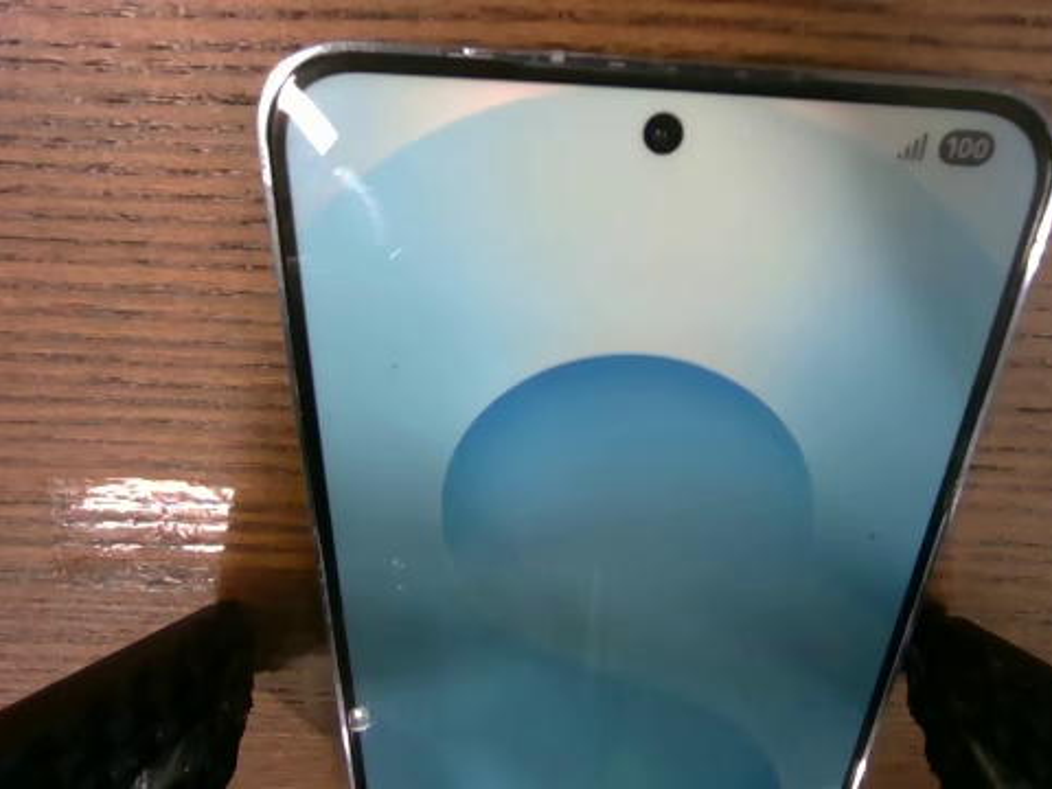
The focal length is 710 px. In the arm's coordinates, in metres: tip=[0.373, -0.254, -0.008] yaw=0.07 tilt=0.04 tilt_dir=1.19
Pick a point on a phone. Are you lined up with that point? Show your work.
Phone: pixel (654, 275)
Where the gripper would land: (587, 648)
Gap right in the image ≈ 0.007 m
Gap up in the image ≈ 0.052 m
Image right, in the arm's axes = (cos(yaw), sin(yaw)) = (cos(0.07), sin(0.07)) = (0.998, 0.070)
Image up, in the arm's axes = (-sin(yaw), cos(yaw)) = (-0.070, 0.998)
Move = gap right · image right + gap up · image up = 0.007 · (0.998, 0.070) + 0.052 · (-0.070, 0.998) = (0.003, 0.052) m
Goal = tip + move = (0.373, -0.254) + (0.003, 0.052) = (0.376, -0.202) m
Distance to move = √(0.003² + 0.052²) = 0.052 m
Lined up (within 0.02 m)? 0.052 ≥ 0.02, so no
